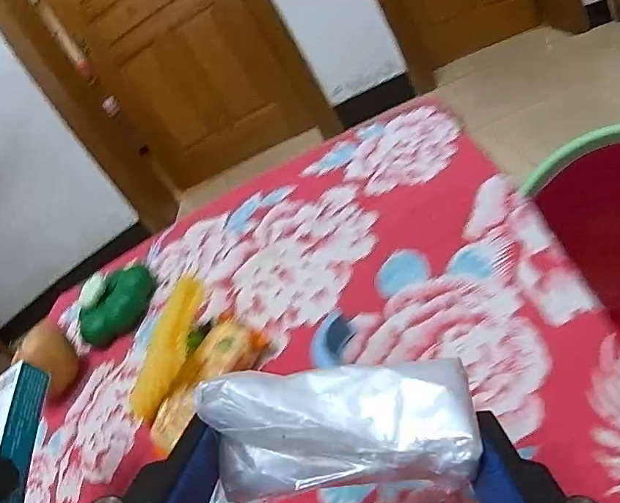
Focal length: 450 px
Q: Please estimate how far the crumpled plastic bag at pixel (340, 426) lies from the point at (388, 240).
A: 0.2 metres
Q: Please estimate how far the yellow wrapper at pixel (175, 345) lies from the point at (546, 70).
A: 1.8 metres
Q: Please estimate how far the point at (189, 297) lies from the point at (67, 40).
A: 2.1 metres
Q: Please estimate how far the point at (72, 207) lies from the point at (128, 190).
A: 0.3 metres
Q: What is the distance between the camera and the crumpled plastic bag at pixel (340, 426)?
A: 0.1 metres
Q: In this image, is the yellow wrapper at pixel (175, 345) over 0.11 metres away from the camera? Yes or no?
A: yes
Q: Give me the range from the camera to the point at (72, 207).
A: 1.9 metres
